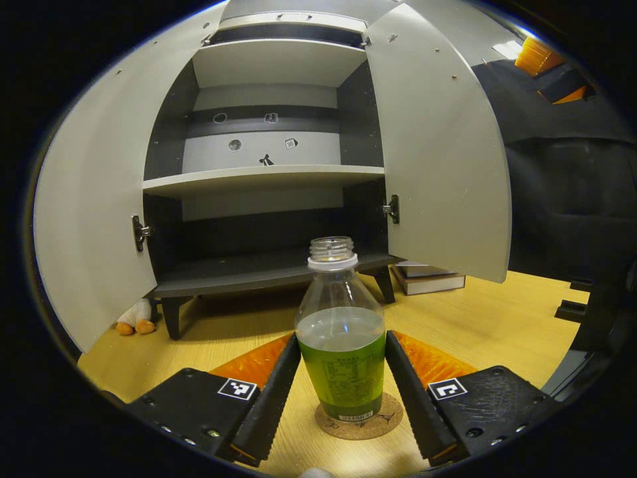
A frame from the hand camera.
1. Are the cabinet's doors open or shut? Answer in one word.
Open
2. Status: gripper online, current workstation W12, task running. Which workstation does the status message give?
The status message gives workstation W12.
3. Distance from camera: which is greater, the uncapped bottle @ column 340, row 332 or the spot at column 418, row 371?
the uncapped bottle @ column 340, row 332
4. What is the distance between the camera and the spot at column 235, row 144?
approximately 54.3 cm
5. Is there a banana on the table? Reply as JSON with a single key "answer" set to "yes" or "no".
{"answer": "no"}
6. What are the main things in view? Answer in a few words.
Cabinet, bottle, cork coaster, books, table, gripper
